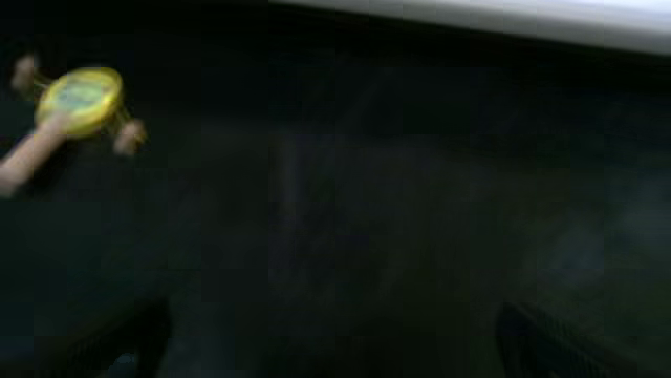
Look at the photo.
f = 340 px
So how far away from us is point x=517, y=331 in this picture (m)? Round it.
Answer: It's roughly 0.09 m from the lens.
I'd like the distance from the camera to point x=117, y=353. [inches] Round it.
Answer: 3 in or so.
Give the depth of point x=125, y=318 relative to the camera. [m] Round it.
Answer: Maybe 0.08 m.
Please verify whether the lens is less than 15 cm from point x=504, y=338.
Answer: Yes
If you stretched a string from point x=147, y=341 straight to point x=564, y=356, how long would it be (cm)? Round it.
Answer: I'd say 10 cm.
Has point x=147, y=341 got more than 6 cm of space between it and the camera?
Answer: Yes
